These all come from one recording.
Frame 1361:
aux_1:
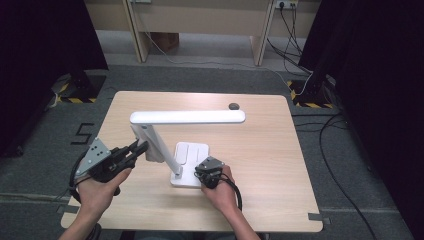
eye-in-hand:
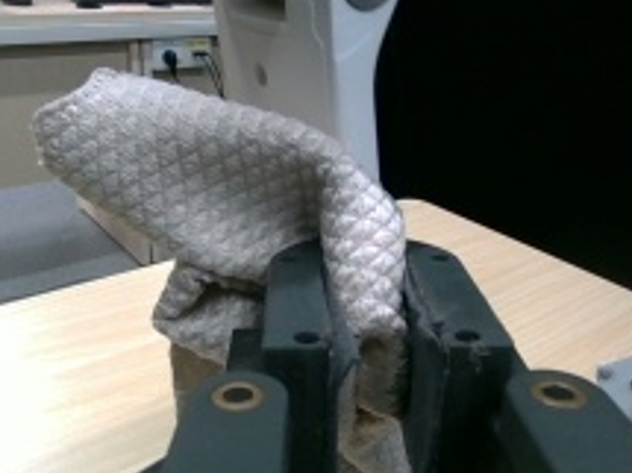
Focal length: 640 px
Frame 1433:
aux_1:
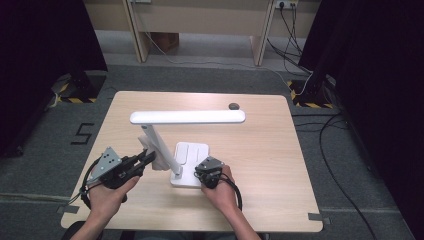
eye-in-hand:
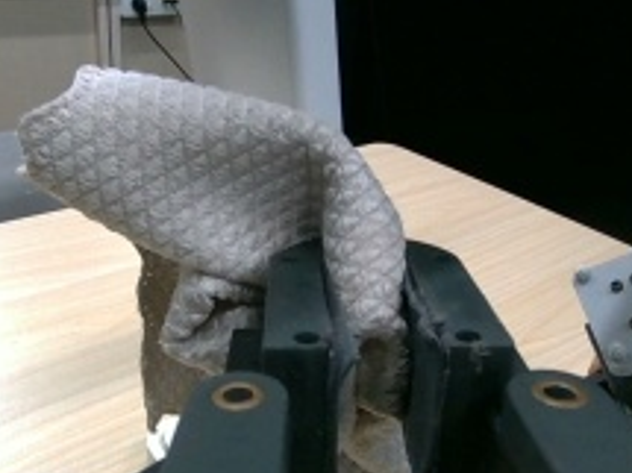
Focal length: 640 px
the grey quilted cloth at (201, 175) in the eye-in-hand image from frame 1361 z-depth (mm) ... 96
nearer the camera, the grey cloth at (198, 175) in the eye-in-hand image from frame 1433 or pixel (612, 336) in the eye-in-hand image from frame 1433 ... grey cloth at (198, 175) in the eye-in-hand image from frame 1433
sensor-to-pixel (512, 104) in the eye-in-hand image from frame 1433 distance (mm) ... 1362
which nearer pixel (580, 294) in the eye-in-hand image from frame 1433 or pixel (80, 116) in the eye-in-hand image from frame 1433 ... pixel (80, 116) in the eye-in-hand image from frame 1433
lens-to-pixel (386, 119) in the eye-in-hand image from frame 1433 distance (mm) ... 1636
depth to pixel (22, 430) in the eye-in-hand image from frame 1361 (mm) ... 402
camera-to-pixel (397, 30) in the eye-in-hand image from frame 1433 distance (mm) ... 1540
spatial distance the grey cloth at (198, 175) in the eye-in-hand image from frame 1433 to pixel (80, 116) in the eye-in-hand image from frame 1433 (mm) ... 19
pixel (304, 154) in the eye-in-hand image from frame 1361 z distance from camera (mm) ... 93
